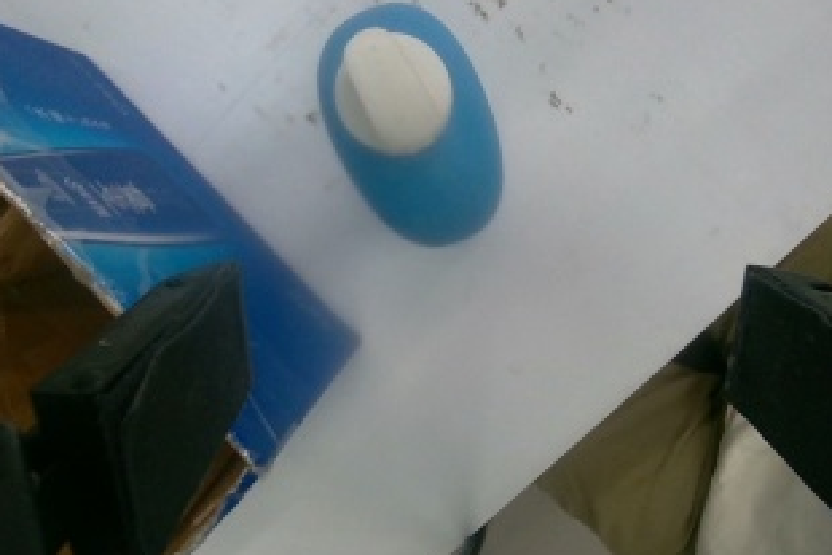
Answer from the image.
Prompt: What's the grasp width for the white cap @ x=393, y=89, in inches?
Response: 1.2

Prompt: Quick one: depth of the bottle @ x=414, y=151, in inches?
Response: 6.6

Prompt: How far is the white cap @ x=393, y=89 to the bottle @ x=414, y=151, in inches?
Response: 0.8

